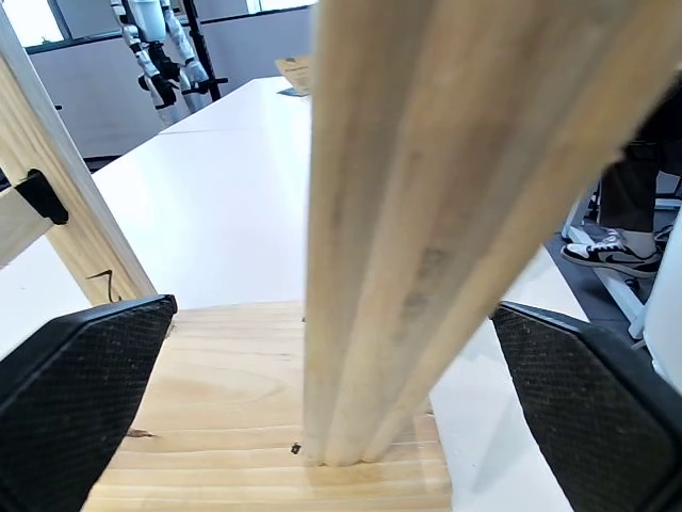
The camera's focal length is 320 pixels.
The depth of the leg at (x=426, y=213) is 6.2 cm.
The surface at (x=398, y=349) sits 8.4 cm from the camera.
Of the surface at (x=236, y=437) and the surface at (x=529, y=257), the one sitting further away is the surface at (x=236, y=437).
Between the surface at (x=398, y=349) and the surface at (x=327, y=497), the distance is 9.8 cm.
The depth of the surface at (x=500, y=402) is 19.1 cm.
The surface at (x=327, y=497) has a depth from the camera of 14.2 cm.
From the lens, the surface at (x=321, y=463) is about 14.9 cm away.
